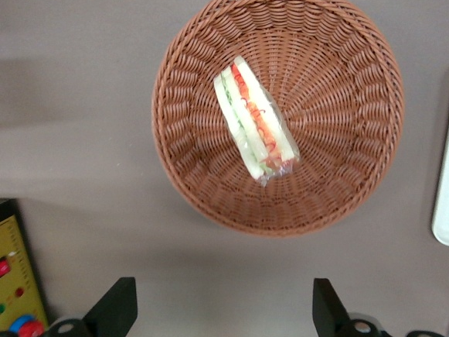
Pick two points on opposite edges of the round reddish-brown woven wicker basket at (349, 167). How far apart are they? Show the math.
Actual size: about 28.7 cm
Edge pixels: (152, 116), (403, 116)
Apparent size = 403 - 152 = 251 px
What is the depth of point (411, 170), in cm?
41.4
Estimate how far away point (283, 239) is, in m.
0.46
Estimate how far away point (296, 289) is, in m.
0.49
